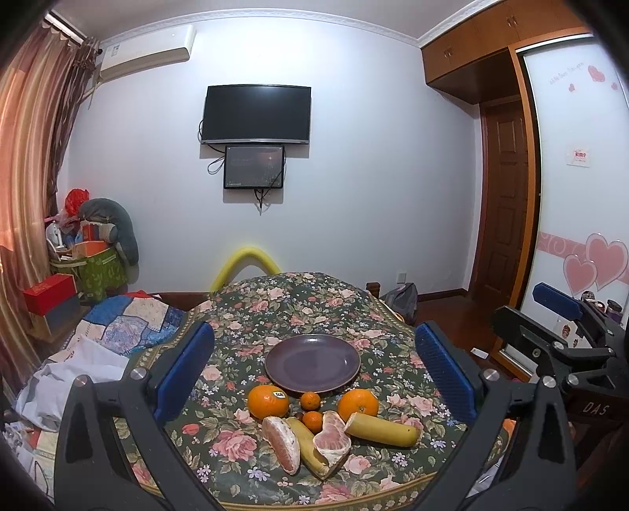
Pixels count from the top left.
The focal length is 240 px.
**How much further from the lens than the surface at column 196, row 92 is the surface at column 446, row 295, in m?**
The extra depth of the surface at column 446, row 295 over the surface at column 196, row 92 is 0.91 m.

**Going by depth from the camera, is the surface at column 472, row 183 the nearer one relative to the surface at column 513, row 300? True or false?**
false

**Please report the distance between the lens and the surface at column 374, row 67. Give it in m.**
From the lens, the surface at column 374, row 67 is about 1.51 m away.

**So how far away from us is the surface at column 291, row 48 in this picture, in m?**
The surface at column 291, row 48 is at a depth of 1.35 m.

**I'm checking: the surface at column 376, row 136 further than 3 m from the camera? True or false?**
false

